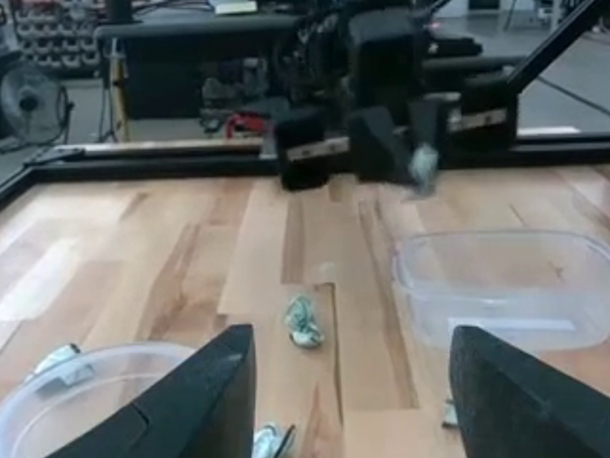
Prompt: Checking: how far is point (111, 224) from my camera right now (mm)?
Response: 579 mm

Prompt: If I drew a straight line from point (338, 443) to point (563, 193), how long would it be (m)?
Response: 0.399 m

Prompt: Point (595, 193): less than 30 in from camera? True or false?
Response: True

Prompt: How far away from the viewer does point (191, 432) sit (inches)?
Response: 2.6 in

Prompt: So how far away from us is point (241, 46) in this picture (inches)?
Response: 42.7 in

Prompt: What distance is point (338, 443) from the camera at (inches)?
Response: 12.7 in

